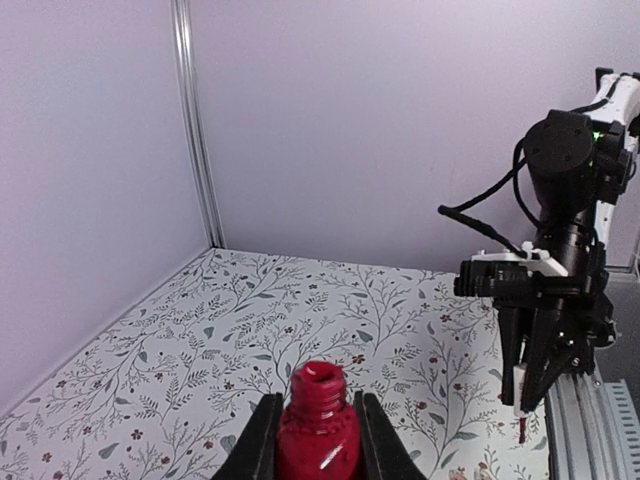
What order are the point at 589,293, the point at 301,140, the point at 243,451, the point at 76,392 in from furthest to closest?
the point at 301,140
the point at 76,392
the point at 589,293
the point at 243,451

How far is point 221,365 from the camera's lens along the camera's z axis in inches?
17.98

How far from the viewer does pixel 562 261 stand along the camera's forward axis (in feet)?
0.739

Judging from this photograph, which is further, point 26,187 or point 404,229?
point 404,229

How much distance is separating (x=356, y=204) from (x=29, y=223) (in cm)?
62.3

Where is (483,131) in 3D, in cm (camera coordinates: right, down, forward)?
(30.6, -19.1, 55.7)

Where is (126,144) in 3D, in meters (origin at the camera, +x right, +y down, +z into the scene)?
(-0.381, -0.182, 0.593)

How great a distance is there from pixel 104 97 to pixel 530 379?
74.4 centimetres

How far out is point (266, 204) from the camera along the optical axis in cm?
79.4

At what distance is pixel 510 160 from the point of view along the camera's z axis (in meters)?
0.558

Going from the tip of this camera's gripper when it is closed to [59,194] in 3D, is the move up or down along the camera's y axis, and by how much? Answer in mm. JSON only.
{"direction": "up", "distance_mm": 122}

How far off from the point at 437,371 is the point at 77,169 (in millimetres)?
659

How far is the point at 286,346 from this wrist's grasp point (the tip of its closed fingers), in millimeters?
412

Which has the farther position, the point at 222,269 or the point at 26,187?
the point at 222,269

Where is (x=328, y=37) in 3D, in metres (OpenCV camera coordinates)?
(0.022, -0.383, 0.585)

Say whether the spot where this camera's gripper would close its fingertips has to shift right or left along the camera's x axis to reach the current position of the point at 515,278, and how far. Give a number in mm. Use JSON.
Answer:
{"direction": "right", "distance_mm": 130}

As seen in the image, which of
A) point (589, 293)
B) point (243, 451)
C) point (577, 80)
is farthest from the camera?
point (577, 80)

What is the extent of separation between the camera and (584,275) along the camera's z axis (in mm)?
216

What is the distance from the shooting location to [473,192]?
0.611m

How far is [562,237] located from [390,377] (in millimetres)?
278

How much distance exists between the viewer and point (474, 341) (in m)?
0.449

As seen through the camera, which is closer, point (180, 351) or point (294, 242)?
point (180, 351)

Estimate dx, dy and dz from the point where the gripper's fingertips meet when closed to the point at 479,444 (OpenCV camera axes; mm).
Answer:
(178, 177, 203)

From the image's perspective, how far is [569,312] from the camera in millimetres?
209

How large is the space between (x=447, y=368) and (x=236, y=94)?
2.205 ft

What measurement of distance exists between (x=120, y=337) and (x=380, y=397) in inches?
17.63

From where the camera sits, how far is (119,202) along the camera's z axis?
1.947ft
